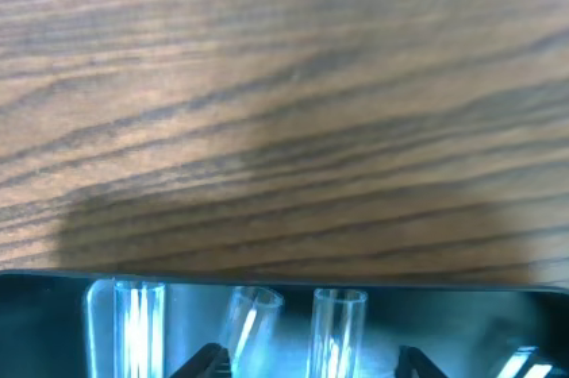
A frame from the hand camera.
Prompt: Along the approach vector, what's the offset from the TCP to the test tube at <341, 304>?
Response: 47 millimetres from the fingertips.

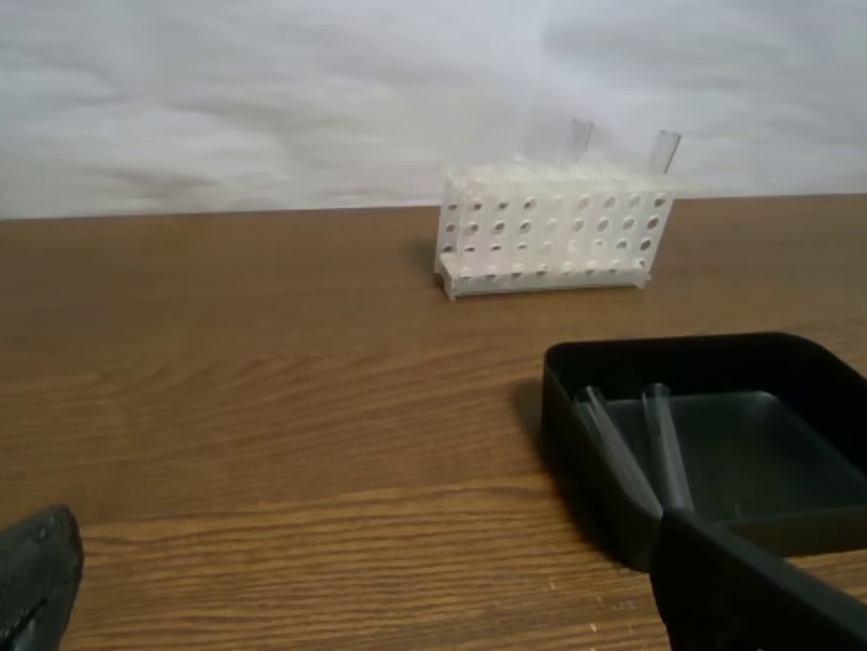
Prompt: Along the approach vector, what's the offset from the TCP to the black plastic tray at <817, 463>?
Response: 201 millimetres from the fingertips.

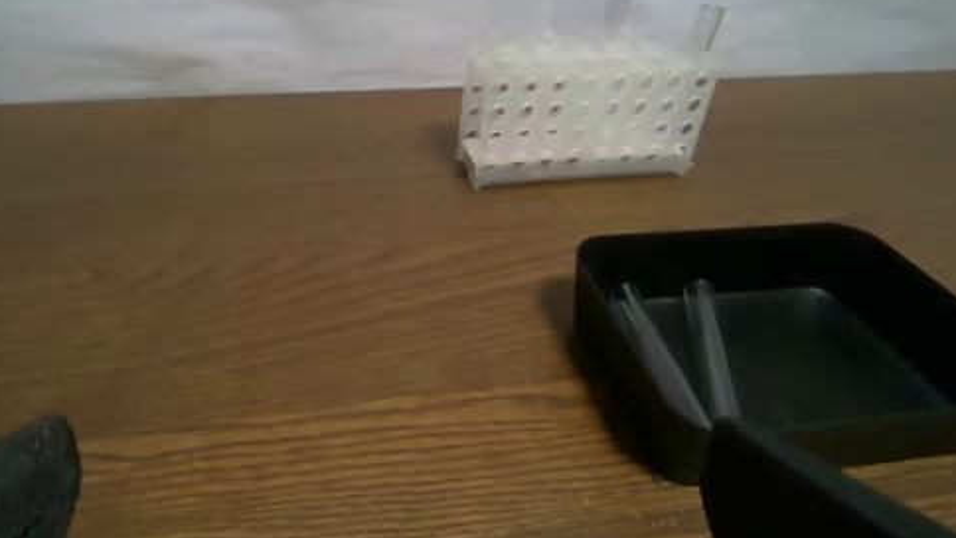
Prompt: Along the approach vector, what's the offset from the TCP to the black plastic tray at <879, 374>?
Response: 197 millimetres from the fingertips.

